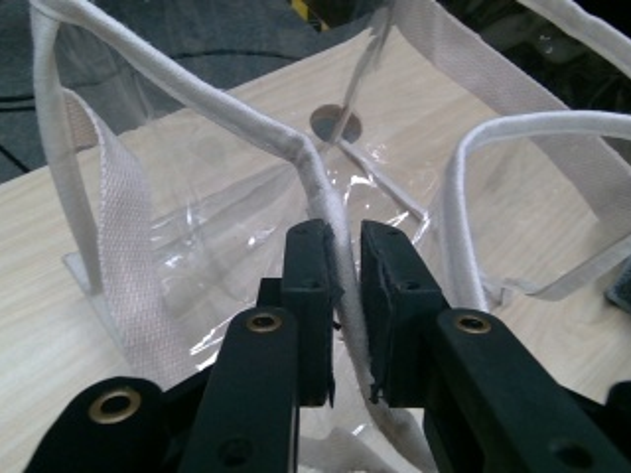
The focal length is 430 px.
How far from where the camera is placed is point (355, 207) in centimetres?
36.3

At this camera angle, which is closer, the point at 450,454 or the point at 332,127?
the point at 450,454

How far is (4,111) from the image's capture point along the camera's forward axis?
1093mm

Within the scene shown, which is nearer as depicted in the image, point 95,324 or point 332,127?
point 95,324

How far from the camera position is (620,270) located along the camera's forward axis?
1.189ft

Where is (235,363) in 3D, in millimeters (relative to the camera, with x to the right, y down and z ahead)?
(-12, 19, 63)

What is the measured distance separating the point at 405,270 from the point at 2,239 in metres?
0.315

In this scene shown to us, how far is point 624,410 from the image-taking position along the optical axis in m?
0.057

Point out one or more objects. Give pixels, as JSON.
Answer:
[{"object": "clear plastic tote bag", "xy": [213, 227]}]

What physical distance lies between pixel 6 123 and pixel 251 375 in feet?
4.336

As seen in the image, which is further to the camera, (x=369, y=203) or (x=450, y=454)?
(x=369, y=203)

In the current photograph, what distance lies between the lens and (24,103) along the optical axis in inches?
43.77

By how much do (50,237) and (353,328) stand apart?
0.939ft

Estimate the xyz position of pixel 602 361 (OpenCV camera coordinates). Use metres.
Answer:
(0.226, 0.099, 0.339)

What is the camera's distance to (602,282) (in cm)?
37.6

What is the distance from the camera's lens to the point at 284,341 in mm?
68

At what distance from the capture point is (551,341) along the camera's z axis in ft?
1.108

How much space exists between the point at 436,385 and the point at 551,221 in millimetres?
381
